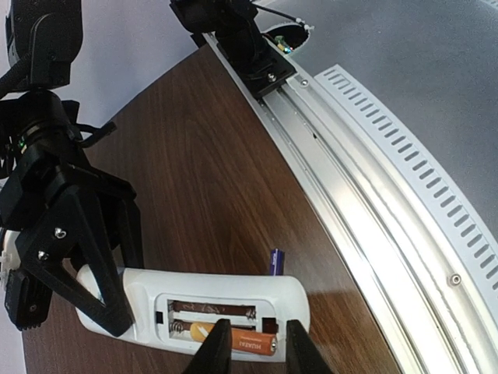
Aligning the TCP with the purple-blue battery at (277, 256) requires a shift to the right.
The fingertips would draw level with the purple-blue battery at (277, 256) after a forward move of 5 inches.
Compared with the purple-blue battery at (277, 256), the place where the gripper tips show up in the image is lower.
